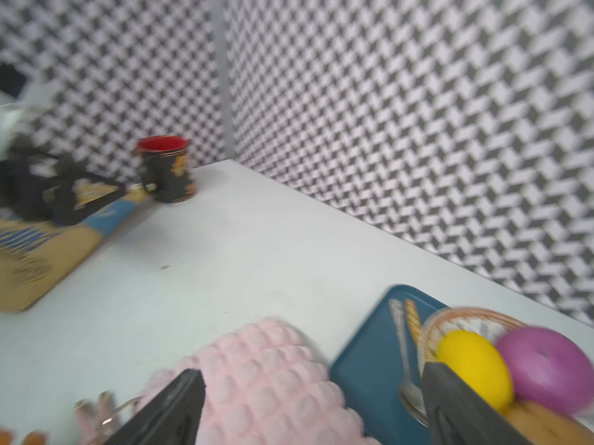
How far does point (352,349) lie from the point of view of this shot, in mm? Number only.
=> 312
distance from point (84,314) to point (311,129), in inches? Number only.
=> 21.0
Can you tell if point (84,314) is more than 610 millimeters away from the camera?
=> No.
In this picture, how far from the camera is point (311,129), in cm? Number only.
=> 60.3
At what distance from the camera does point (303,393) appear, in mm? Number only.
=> 212
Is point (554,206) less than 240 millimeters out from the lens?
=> No.
